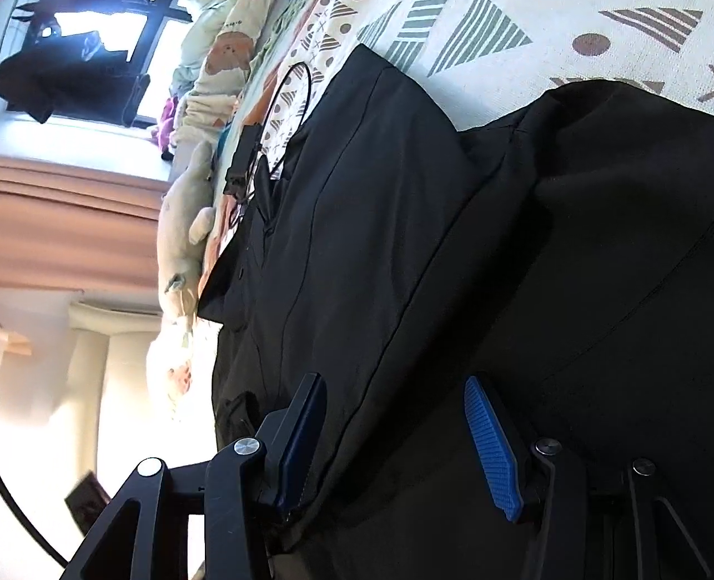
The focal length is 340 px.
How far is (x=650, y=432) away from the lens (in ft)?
0.198

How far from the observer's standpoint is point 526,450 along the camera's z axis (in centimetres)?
6.9

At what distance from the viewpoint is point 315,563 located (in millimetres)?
194

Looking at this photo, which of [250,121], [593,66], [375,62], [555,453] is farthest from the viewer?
[250,121]

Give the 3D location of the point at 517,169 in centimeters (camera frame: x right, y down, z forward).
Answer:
(5.2, -4.0, 9.9)

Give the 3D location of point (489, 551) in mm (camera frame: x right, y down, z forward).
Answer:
(47, 99, 94)

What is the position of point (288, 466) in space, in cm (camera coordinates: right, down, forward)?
(-1.7, 4.2, 7.4)

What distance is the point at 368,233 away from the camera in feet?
0.544

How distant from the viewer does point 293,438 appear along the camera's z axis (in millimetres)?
83

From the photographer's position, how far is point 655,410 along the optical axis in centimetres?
6.1

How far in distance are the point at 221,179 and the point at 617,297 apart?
1.075 m

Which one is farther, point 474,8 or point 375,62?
point 375,62

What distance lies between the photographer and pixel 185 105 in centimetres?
114.5

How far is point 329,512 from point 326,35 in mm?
480

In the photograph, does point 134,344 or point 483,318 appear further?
point 134,344

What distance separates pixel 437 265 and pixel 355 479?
0.129 meters

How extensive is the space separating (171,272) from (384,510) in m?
1.062

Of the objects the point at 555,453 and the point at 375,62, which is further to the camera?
the point at 375,62

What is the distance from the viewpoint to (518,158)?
99 mm

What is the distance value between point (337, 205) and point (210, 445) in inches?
24.20

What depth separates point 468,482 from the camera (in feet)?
0.371

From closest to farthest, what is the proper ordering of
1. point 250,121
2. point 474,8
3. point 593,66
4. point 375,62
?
point 593,66, point 474,8, point 375,62, point 250,121
